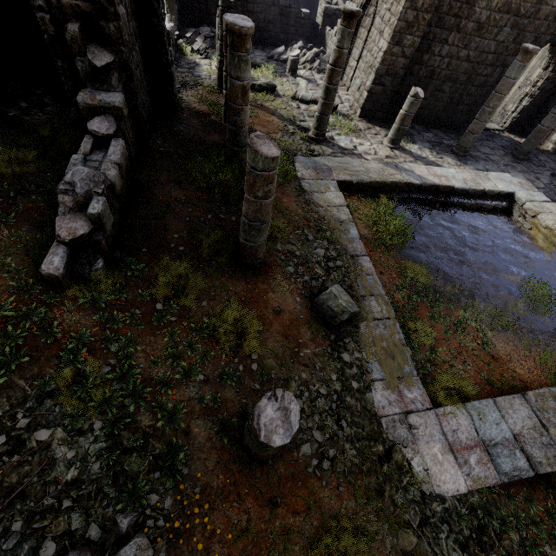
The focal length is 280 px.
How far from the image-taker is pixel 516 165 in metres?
13.0

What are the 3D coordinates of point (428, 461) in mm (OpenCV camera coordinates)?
(2516, 3067, 4641)

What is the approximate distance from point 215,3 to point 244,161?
1606cm

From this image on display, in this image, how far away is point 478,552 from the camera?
402 centimetres

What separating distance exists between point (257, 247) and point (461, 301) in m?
5.85

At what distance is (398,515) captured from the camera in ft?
13.0

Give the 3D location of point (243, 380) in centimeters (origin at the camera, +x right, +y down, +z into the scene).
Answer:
(-54, 163, 440)

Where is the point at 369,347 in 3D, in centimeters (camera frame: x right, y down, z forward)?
(188, 143, 570)

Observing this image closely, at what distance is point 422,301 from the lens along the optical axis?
721 cm

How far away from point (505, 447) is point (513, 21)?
16171 mm

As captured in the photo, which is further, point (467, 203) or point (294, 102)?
point (294, 102)

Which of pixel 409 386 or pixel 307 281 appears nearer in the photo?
pixel 409 386

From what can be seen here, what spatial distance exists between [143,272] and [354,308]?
13.1 ft

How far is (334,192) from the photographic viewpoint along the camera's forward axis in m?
8.80

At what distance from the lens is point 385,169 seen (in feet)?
32.9

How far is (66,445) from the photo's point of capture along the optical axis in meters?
3.24

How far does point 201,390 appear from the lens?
4098mm

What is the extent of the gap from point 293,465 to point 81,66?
7830 mm

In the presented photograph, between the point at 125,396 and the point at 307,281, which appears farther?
the point at 307,281

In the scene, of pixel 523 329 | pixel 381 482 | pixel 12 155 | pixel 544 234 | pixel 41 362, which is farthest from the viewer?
pixel 544 234

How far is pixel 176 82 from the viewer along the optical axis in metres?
12.4

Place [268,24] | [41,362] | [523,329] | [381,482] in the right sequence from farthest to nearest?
[268,24] > [523,329] > [381,482] > [41,362]

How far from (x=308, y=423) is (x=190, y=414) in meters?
1.85
